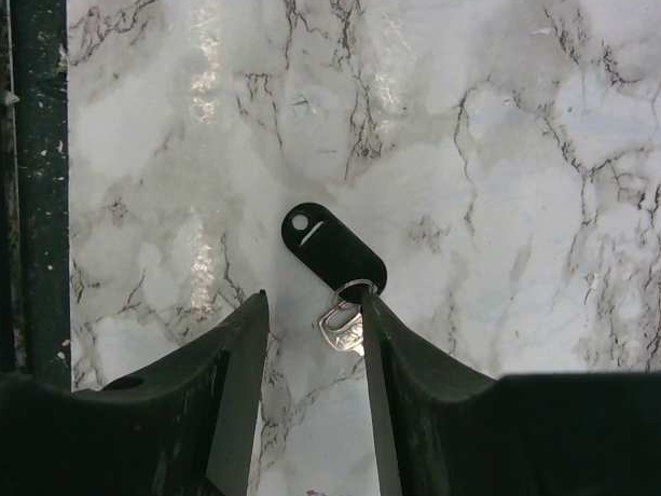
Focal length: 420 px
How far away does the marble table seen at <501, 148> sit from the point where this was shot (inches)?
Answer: 6.5 inches or so.
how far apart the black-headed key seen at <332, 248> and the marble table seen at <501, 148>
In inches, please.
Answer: I'd say 3.0 inches.
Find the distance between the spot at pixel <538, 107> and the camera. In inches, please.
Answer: The depth is 6.4 inches.
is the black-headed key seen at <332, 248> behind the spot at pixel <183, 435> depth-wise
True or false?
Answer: True
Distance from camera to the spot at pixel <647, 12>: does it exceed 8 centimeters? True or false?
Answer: True
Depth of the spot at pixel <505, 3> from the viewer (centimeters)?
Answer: Roughly 15.4 centimeters.
